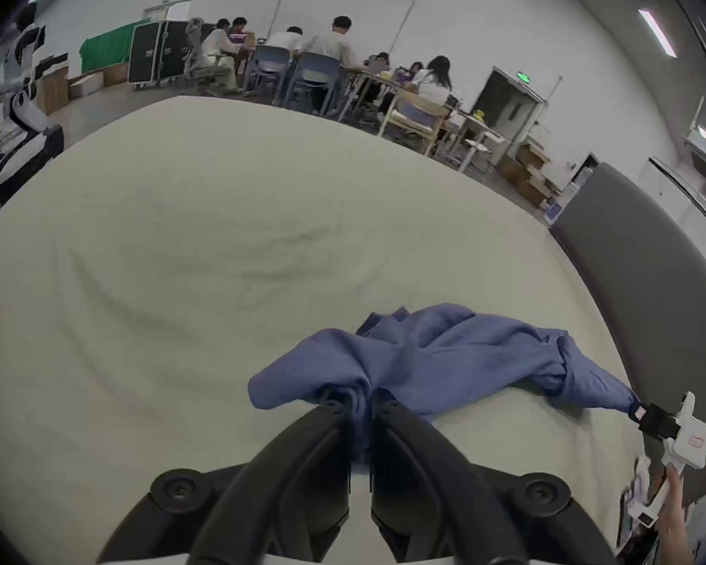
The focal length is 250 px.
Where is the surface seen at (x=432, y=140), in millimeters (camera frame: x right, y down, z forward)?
(810, -1460, 2214)

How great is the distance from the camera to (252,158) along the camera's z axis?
19.68 inches

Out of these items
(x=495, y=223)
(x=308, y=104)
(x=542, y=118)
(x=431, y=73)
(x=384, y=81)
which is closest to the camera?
(x=495, y=223)

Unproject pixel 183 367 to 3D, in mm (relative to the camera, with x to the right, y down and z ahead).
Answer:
(-168, 82, 201)

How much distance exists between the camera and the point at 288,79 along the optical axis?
2.170 metres

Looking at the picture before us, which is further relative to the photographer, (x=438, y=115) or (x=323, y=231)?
(x=438, y=115)

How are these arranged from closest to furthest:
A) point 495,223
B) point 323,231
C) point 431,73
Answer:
1. point 323,231
2. point 495,223
3. point 431,73

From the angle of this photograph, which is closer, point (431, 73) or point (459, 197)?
point (459, 197)

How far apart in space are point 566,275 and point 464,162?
7.622 feet

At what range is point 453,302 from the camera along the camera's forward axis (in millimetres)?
388

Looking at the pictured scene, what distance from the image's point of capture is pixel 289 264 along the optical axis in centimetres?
33.0

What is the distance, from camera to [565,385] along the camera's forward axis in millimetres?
296

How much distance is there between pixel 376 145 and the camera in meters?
0.836

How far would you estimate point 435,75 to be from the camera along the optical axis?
5.787ft

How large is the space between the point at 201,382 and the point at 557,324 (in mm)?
705

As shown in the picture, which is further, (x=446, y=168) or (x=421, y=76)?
(x=421, y=76)

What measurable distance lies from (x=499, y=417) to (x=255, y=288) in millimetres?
366

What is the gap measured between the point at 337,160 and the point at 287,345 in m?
0.533

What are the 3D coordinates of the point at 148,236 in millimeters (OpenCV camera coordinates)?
(-295, -66, 277)

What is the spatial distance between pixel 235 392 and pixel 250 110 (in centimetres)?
99.9

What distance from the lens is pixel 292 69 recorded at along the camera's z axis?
205.9cm

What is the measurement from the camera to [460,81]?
3.817m

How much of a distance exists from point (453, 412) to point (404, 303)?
0.540 feet
